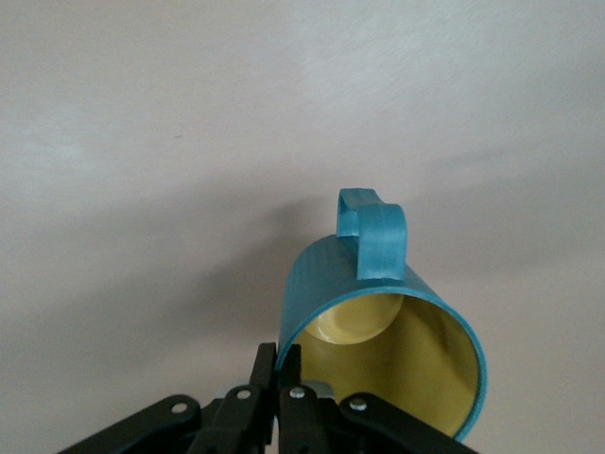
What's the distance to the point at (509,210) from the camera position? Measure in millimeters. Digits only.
309
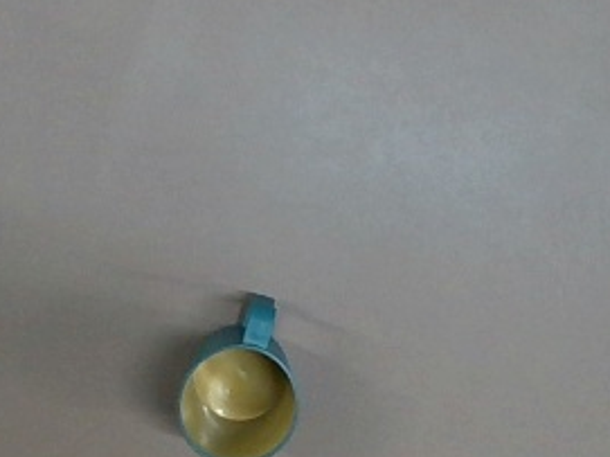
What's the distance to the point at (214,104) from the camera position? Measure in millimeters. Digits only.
666
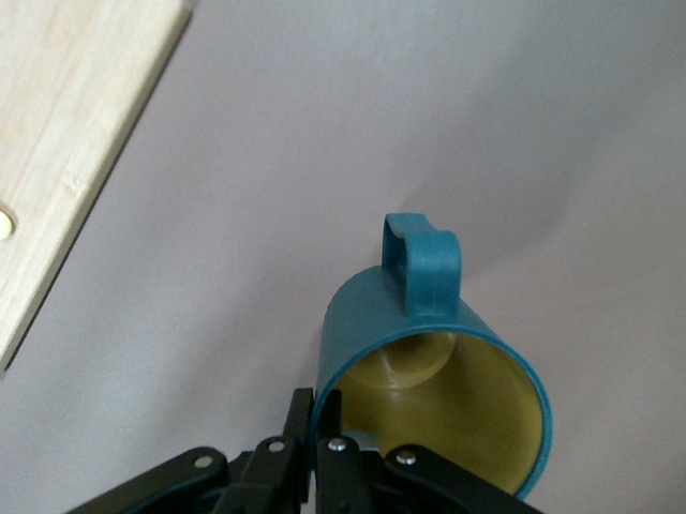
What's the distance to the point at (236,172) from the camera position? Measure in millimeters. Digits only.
295
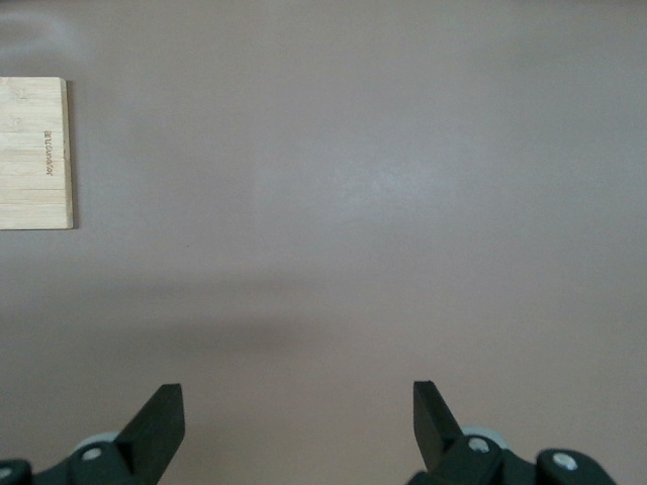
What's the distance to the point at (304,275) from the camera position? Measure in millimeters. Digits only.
651
